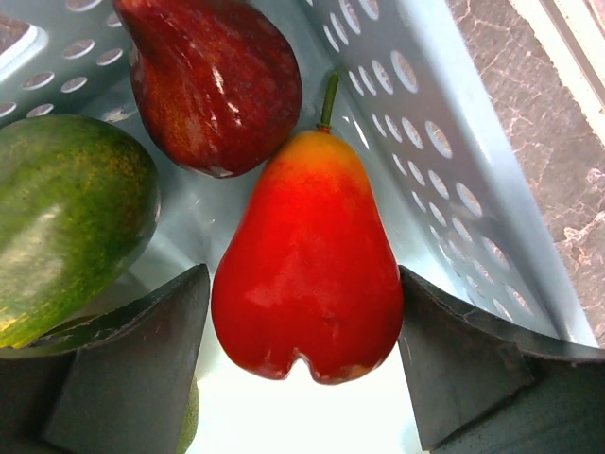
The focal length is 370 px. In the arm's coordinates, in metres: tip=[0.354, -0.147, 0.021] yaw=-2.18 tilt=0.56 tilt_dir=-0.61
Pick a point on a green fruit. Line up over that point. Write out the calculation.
Green fruit: at (66, 227)
Going straight down, the gripper lands at: (297, 269)
Gap right in the picture ≈ -0.060 m
Gap up in the picture ≈ 0.034 m
Picture right, in the arm's axes = (cos(yaw), sin(yaw)) = (cos(-2.18), sin(-2.18)) = (-0.572, -0.820)
Picture up, in the arm's axes = (-sin(yaw), cos(yaw)) = (0.820, -0.572)
Move = gap right · picture right + gap up · picture up = -0.060 · (-0.572, -0.820) + 0.034 · (0.820, -0.572) = (0.062, 0.030) m
Goal = tip + move = (0.354, -0.147) + (0.062, 0.030) = (0.416, -0.117) m
Length of the move = √(0.062² + 0.030²) = 0.069 m
Lined up to begin with (within 0.02 m)? 0.069 ≥ 0.02, so no
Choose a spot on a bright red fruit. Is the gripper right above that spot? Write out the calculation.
Bright red fruit: at (307, 246)
Going straight down, the gripper lands at: (297, 269)
Gap right in the picture ≈ 0.003 m
Gap up in the picture ≈ 0.027 m
Picture right, in the arm's axes = (cos(yaw), sin(yaw)) = (cos(-2.18), sin(-2.18)) = (-0.572, -0.820)
Picture up, in the arm's axes = (-sin(yaw), cos(yaw)) = (0.820, -0.572)
Move = gap right · picture right + gap up · picture up = 0.003 · (-0.572, -0.820) + 0.027 · (0.820, -0.572) = (0.020, -0.018) m
Goal = tip + move = (0.354, -0.147) + (0.020, -0.018) = (0.374, -0.165) m
Length of the move = √(0.020² + (-0.018)²) = 0.027 m
Lined up (within 0.02 m)? 0.027 ≥ 0.02, so no
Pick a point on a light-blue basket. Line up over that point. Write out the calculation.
Light-blue basket: at (425, 113)
Going straight down, the gripper lands at: (297, 269)
Gap right in the picture ≈ 0.027 m
Gap up in the picture ≈ 0.063 m
Picture right, in the arm's axes = (cos(yaw), sin(yaw)) = (cos(-2.18), sin(-2.18)) = (-0.572, -0.820)
Picture up, in the arm's axes = (-sin(yaw), cos(yaw)) = (0.820, -0.572)
Move = gap right · picture right + gap up · picture up = 0.027 · (-0.572, -0.820) + 0.063 · (0.820, -0.572) = (0.036, -0.058) m
Goal = tip + move = (0.354, -0.147) + (0.036, -0.058) = (0.390, -0.205) m
Length of the move = √(0.036² + (-0.058)²) = 0.068 m
Lined up to begin with (within 0.02 m)? 0.068 ≥ 0.02, so no
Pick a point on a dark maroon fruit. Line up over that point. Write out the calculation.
Dark maroon fruit: at (213, 85)
Going straight down, the gripper lands at: (297, 269)
Gap right in the picture ≈ -0.020 m
Gap up in the picture ≈ 0.069 m
Picture right, in the arm's axes = (cos(yaw), sin(yaw)) = (cos(-2.18), sin(-2.18)) = (-0.572, -0.820)
Picture up, in the arm's axes = (-sin(yaw), cos(yaw)) = (0.820, -0.572)
Move = gap right · picture right + gap up · picture up = -0.020 · (-0.572, -0.820) + 0.069 · (0.820, -0.572) = (0.068, -0.023) m
Goal = tip + move = (0.354, -0.147) + (0.068, -0.023) = (0.422, -0.170) m
Length of the move = √(0.068² + (-0.023)²) = 0.072 m
Lined up to begin with (within 0.02 m)? 0.072 ≥ 0.02, so no
